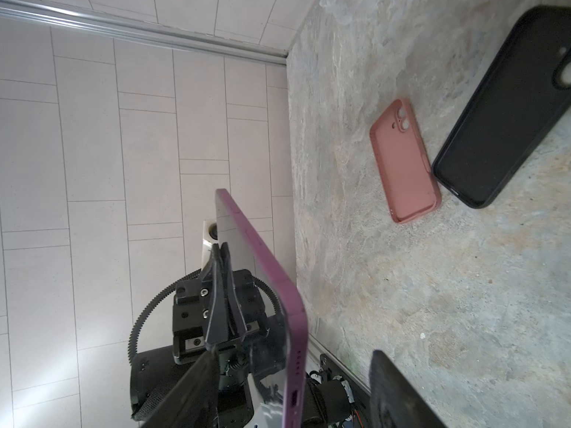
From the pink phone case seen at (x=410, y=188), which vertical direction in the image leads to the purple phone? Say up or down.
down

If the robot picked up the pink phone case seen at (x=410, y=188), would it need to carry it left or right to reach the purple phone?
left

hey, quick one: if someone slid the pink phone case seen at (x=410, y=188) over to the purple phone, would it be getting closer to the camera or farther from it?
closer

